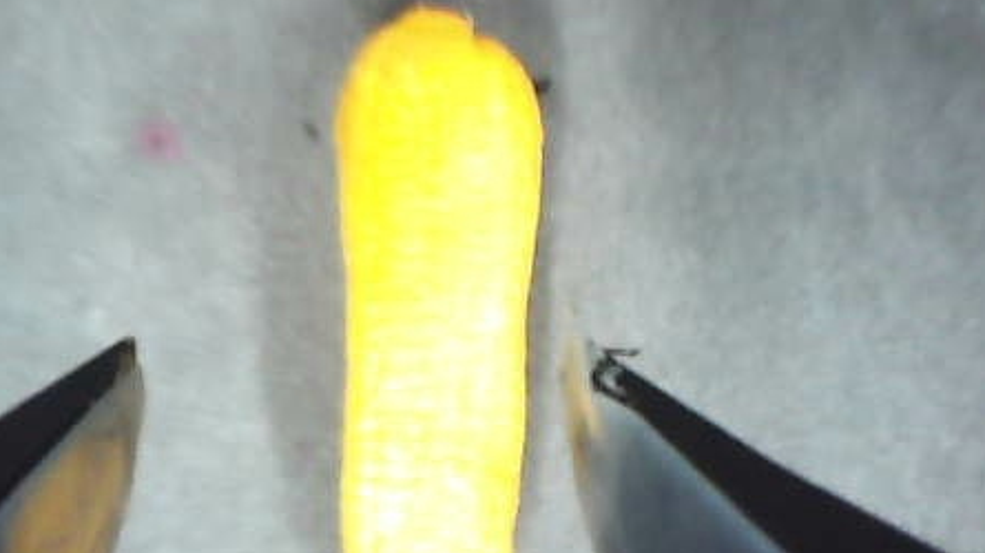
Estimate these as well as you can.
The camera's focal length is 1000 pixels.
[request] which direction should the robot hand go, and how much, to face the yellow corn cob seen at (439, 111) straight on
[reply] 0.6 inches right, then 0.6 inches up.
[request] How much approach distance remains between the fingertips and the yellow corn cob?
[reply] Around 2.6 inches.
